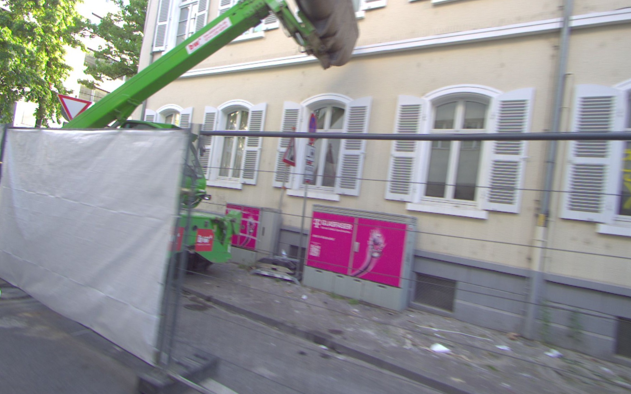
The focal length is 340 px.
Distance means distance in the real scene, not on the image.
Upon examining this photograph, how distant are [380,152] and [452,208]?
70.1 inches

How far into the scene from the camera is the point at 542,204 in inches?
210

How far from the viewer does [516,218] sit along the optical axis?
5.55m

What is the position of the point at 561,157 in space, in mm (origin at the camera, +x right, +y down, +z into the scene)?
(3843, -588, 5282)

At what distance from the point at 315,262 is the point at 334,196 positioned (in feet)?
4.80

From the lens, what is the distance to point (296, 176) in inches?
312

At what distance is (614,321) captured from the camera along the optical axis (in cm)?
473

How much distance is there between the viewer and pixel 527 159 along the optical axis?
5.54 meters

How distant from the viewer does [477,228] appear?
19.1ft

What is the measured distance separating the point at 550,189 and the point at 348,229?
3317 millimetres

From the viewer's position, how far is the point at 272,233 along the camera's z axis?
7585 millimetres

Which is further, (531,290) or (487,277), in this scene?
(487,277)

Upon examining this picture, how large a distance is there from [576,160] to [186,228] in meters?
5.71

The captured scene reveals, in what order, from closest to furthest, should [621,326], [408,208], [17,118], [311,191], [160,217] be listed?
[160,217] → [621,326] → [408,208] → [311,191] → [17,118]

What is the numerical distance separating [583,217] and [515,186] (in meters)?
1.00

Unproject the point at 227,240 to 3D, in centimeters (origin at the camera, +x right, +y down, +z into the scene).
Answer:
(-173, 82, 654)

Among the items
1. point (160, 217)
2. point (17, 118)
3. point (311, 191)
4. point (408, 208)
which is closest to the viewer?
point (160, 217)

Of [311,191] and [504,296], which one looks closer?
[504,296]

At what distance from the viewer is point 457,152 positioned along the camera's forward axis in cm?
630

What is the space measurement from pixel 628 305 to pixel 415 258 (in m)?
3.00

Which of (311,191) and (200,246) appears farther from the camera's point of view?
(311,191)

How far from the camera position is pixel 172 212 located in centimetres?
258

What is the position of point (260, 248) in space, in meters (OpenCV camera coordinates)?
(-1.27, 1.14, 7.72)
